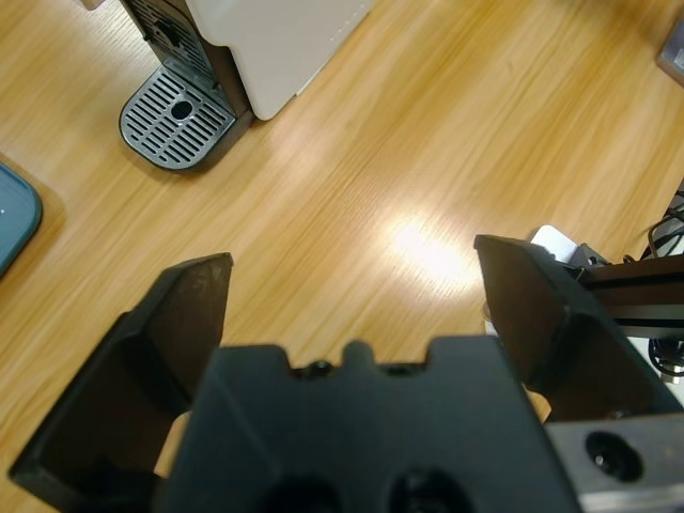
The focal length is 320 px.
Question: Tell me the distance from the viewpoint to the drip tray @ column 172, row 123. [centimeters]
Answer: Close to 27.7 cm.

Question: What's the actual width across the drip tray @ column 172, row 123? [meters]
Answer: roughly 0.084 m

